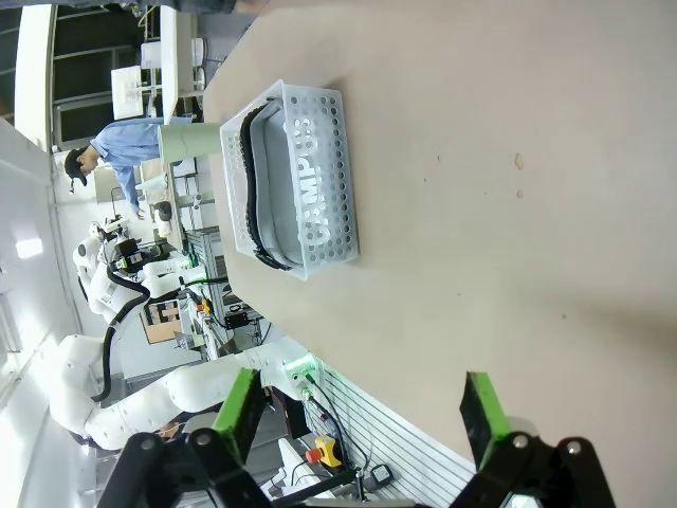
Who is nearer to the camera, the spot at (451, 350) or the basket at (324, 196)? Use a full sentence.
In the comparison between the spot at (451, 350) and the basket at (324, 196), the closer to the camera is the spot at (451, 350).

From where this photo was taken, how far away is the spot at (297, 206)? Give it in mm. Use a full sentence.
Judging by eye, the spot at (297, 206) is 385mm from the camera.

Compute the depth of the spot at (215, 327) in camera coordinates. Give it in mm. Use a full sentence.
The depth of the spot at (215, 327) is 2432mm.

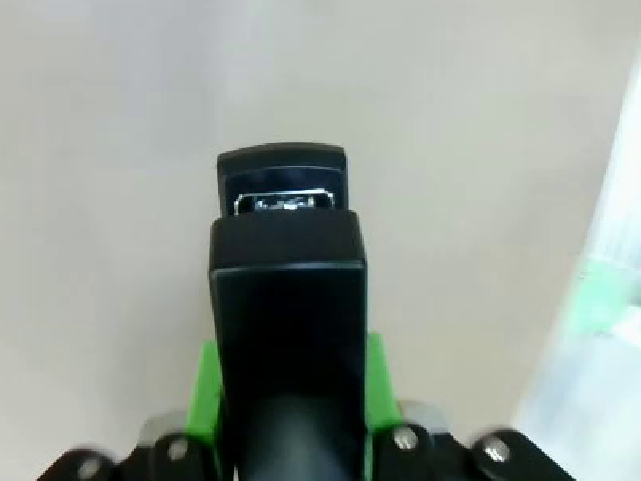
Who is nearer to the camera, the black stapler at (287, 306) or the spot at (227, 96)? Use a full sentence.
In the comparison between the black stapler at (287, 306) and the spot at (227, 96), the closer to the camera is the black stapler at (287, 306).

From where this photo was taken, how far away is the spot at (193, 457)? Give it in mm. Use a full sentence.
Judging by eye, the spot at (193, 457) is 100mm from the camera.

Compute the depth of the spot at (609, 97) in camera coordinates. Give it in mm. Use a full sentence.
The depth of the spot at (609, 97) is 282mm.

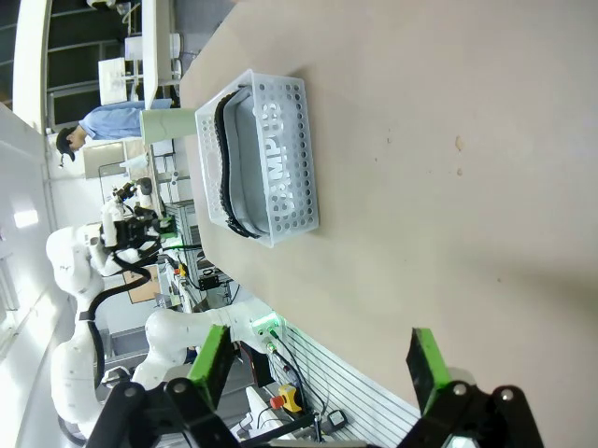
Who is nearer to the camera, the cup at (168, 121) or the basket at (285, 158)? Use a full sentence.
In the comparison between the cup at (168, 121) and the basket at (285, 158), the closer to the camera is the basket.

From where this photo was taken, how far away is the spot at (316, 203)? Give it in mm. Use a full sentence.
Judging by eye, the spot at (316, 203) is 431mm from the camera.

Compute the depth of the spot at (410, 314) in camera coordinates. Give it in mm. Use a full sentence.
The depth of the spot at (410, 314) is 322mm.

